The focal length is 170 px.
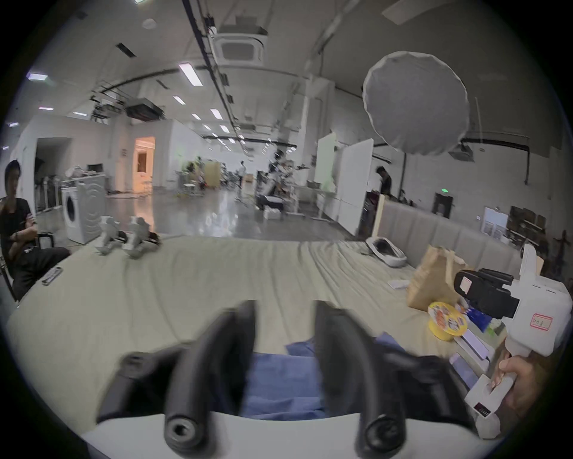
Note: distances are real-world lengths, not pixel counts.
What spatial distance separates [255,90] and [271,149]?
264.9 cm

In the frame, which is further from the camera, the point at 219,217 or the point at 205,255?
the point at 219,217

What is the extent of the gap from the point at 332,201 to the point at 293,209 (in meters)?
1.02

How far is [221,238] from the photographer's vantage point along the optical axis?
949 millimetres

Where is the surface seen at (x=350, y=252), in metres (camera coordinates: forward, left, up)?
(0.983, -0.391, -0.138)

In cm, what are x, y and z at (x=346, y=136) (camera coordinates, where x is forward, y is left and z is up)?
(587.7, -240.1, 375.6)

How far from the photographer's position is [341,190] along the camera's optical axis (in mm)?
3589

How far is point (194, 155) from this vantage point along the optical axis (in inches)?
244.80

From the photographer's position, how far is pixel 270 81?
4554 mm

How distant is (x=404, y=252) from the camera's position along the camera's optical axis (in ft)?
2.99

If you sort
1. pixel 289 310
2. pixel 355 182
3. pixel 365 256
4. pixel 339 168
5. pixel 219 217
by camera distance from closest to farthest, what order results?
1. pixel 289 310
2. pixel 365 256
3. pixel 355 182
4. pixel 219 217
5. pixel 339 168

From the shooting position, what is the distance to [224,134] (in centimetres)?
663.5

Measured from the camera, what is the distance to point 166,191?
18.009 ft

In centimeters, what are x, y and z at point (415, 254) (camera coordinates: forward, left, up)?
(82.4, -77.8, -14.5)

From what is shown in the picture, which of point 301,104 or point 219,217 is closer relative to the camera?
point 219,217

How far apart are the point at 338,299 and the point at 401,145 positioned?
124.9 centimetres

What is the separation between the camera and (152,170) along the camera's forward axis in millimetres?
5017

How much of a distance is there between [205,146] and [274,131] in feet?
10.47

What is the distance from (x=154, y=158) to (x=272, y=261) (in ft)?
23.49

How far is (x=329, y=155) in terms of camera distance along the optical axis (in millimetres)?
3782

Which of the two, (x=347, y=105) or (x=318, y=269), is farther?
(x=347, y=105)

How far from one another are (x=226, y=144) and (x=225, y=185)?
1.94 m

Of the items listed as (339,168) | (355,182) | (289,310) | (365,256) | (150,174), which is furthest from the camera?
(150,174)
